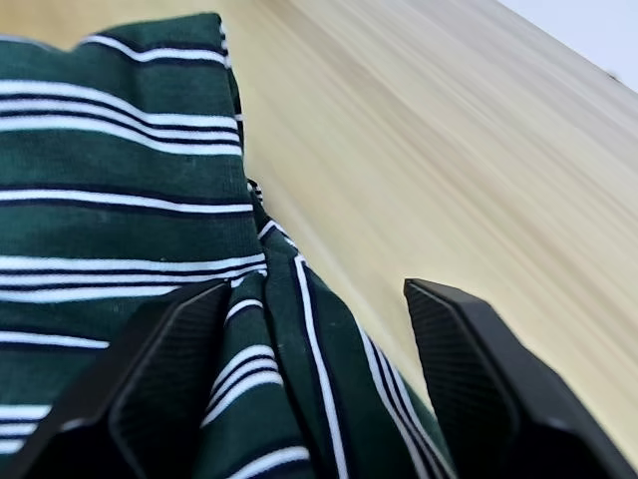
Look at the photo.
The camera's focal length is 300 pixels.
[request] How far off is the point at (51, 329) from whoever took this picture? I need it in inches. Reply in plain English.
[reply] The distance between the lens and the point at (51, 329) is 2.9 inches.
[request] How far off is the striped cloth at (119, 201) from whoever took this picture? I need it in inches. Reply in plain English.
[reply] The distance between the lens and the striped cloth at (119, 201) is 3.4 inches.
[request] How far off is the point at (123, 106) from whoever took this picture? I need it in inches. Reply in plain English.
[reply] The distance between the lens and the point at (123, 106) is 3.8 inches.
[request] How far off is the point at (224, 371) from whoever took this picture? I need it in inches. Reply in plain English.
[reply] The distance between the lens and the point at (224, 371) is 3.1 inches.
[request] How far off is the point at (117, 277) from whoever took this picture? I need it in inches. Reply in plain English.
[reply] The distance between the lens and the point at (117, 277) is 3.4 inches.
